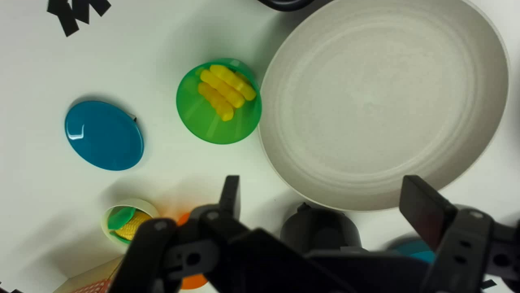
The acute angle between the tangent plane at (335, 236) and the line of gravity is 3°.
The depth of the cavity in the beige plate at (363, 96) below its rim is 2.9 centimeters.
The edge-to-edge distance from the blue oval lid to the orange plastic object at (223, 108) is 11.0 centimeters.
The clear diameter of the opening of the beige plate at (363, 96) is 23.4 centimeters.
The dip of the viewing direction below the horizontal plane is 61°.
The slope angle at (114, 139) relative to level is 2°.
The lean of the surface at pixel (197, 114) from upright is 36°.
